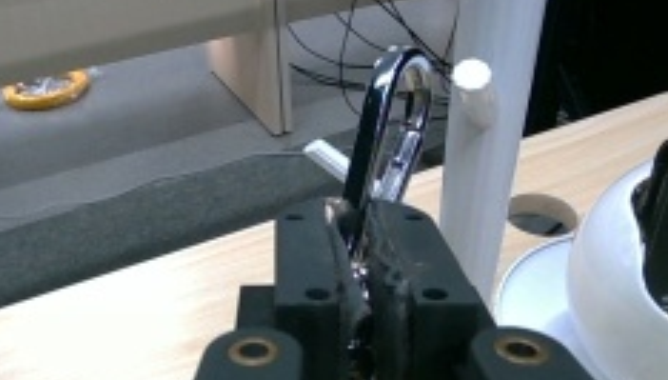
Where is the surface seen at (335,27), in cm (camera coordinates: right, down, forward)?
(0.2, -57.5, 221.8)

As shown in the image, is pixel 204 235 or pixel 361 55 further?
pixel 361 55

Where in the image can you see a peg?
(472, 75)

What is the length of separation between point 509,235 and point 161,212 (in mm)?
1211

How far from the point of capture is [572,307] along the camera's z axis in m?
0.283

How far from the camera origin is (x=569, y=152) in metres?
0.494

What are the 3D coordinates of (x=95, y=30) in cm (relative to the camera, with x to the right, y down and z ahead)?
(-53.7, -35.9, 137.6)

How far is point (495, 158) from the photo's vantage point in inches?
7.04

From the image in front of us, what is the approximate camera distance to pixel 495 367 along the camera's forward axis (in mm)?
68

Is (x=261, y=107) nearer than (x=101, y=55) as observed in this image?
No

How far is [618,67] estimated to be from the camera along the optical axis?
1342 mm

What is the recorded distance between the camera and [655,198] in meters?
0.251

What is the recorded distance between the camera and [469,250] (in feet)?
0.632

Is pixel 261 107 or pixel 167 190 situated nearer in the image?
pixel 167 190

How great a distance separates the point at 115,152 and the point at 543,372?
5.803 feet

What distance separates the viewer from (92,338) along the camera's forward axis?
13.59 inches

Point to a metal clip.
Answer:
[389,135]

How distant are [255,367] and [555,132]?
0.497 m

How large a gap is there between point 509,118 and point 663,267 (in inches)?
5.17
